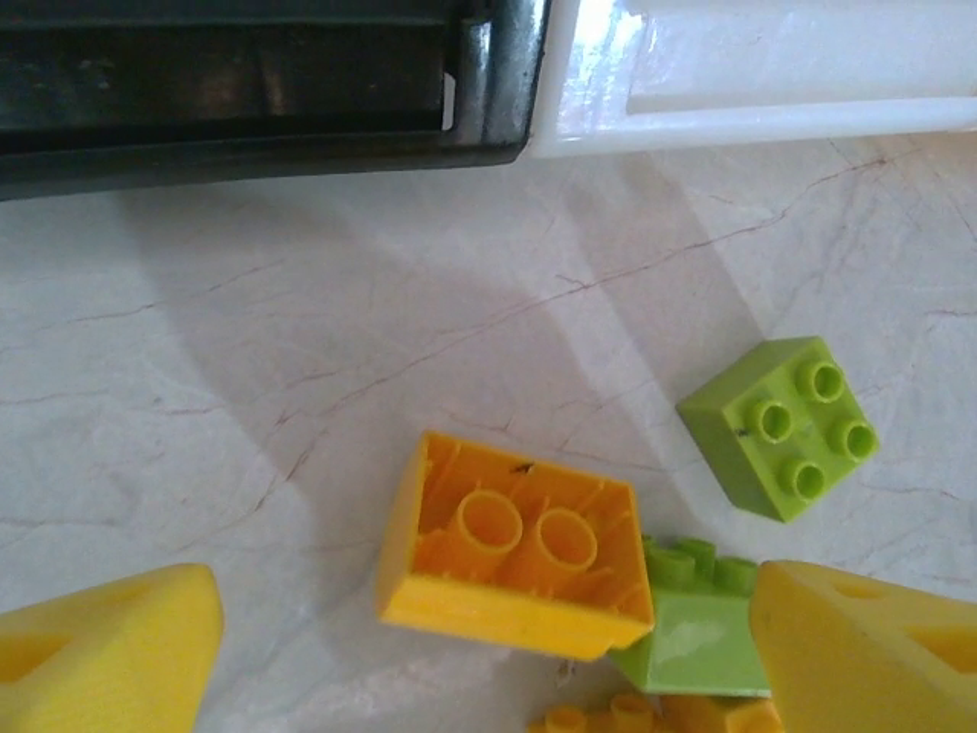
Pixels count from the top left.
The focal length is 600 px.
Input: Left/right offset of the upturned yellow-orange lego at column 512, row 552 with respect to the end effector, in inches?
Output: right: 0.2 inches
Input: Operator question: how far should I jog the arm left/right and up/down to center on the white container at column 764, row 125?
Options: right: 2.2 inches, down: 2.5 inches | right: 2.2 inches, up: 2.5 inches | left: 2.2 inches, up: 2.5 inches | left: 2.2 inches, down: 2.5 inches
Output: right: 2.2 inches, up: 2.5 inches
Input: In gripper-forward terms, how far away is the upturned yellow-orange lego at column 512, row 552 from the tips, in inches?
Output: 0.9 inches
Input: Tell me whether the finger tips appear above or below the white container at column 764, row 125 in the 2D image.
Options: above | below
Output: below
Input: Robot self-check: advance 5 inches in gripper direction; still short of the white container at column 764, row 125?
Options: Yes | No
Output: No
